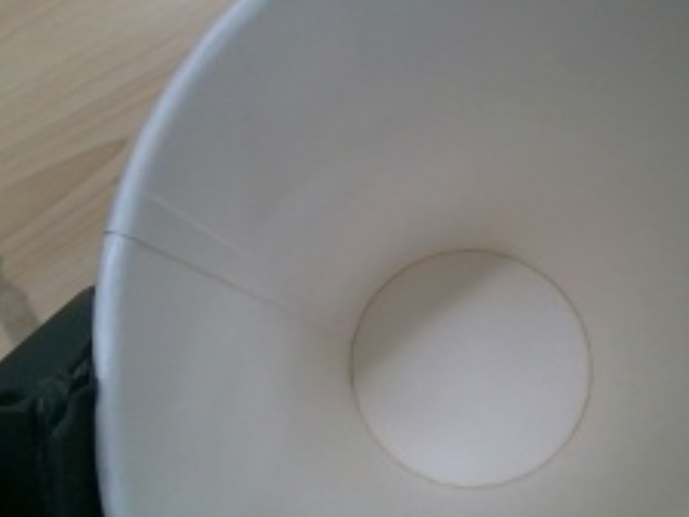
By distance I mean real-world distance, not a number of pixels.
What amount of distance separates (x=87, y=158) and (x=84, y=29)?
4.7 centimetres

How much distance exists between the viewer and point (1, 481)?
6.6 centimetres

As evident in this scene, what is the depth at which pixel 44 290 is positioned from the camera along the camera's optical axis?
0.19 metres

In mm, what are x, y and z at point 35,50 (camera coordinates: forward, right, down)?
(221, -98, -66)

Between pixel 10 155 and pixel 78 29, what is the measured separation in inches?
1.89

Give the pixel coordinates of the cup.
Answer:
(499,309)

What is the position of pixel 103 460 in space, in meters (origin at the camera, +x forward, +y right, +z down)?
(0.072, -0.026, 0.022)

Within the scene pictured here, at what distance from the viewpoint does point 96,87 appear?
21.7 cm

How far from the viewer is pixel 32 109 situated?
0.21 m

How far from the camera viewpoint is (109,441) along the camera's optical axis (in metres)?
0.07

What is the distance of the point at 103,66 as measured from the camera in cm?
21.9

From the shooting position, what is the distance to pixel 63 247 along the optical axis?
19.8 centimetres

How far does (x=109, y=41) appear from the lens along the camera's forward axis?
0.730ft

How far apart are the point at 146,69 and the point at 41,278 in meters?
0.07
